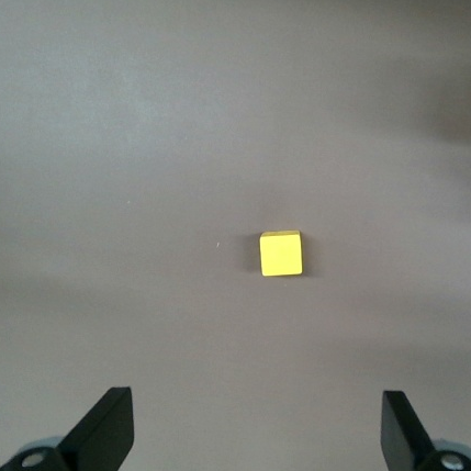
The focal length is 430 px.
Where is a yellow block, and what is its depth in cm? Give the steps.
Location: (280, 247)
Edges: (279, 232), (282, 274)
Size in the image = √((282 − 279)² + (274 − 232)²) = 42 px
Physical size ≈ 5.2 cm
Depth = focal length × physical size ÷ size in the image = 430 × 5.2 ÷ 42 = 53.2 cm
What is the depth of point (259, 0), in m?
0.528
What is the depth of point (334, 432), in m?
0.604
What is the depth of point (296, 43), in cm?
53.4
